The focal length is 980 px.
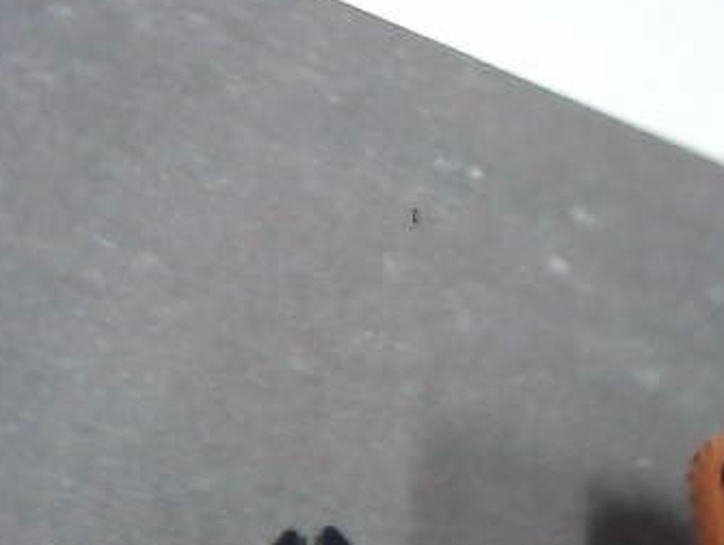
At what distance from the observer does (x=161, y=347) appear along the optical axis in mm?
338

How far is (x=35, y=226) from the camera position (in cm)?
36.6

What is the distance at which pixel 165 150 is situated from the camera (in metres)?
0.453

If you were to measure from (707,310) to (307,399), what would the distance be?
28.1 centimetres

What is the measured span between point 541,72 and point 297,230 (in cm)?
37.9

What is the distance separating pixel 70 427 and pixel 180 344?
6.1 cm

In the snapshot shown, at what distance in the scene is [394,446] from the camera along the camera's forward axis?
13.51 inches

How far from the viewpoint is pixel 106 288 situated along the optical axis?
0.352 m

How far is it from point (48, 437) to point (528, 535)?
161 mm

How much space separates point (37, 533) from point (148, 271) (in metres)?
0.134

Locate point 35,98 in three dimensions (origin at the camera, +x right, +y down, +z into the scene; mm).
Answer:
(-148, -79, 445)

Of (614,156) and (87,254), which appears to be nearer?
(87,254)

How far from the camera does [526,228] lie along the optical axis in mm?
535

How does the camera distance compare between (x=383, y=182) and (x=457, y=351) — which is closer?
(x=457, y=351)

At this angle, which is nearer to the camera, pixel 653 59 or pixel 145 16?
pixel 145 16

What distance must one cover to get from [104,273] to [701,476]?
0.214m

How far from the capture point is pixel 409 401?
0.367 meters

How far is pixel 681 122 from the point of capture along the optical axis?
761mm

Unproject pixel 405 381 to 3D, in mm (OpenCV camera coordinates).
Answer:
(17, 42, 377)

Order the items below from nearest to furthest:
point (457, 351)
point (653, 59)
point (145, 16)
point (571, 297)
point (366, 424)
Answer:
point (366, 424) < point (457, 351) < point (571, 297) < point (145, 16) < point (653, 59)

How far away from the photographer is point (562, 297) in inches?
19.10

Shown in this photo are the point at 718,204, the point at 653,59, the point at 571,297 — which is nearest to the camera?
the point at 571,297

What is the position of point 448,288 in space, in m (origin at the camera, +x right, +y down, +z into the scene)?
(0.039, 0.007, 0.448)
